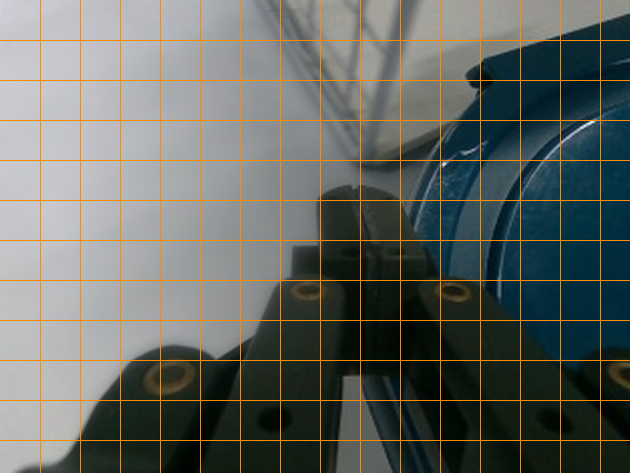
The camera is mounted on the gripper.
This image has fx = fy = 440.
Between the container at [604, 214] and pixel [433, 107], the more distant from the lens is pixel [433, 107].
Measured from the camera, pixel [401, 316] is 8.3 cm away.
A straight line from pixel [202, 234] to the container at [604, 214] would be 12.4 cm long.
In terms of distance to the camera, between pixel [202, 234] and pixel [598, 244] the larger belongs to pixel [202, 234].
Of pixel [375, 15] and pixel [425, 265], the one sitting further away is pixel [375, 15].
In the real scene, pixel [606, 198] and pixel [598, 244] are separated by 1.1 cm, point to point.
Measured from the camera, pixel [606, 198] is 10.1 cm away.
